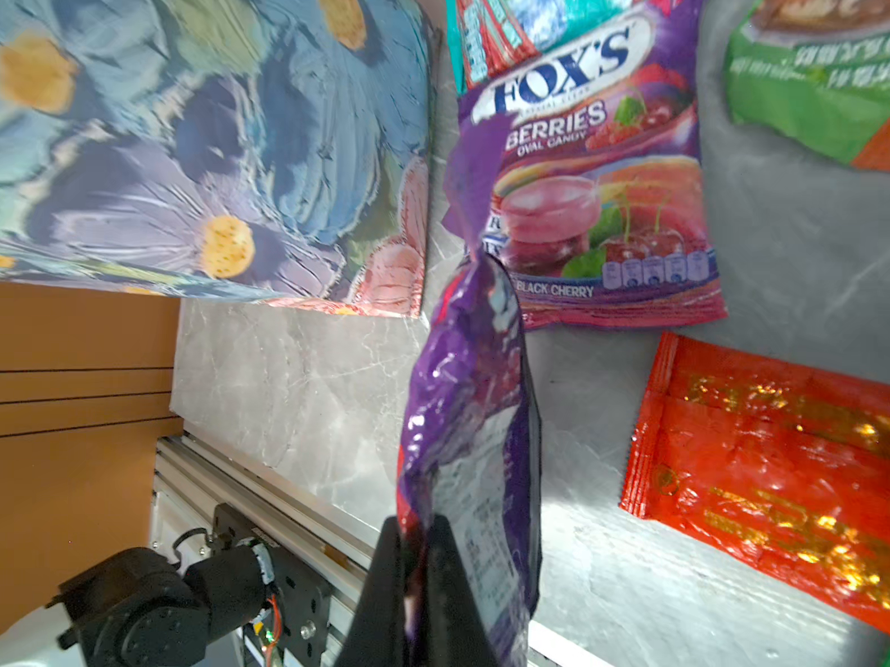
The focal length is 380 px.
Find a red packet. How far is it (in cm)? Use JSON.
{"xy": [797, 464], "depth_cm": 14.4}
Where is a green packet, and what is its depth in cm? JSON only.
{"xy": [846, 68], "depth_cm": 14.6}
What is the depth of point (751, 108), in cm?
16.6
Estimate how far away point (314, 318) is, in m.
0.36
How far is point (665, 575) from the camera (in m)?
0.18
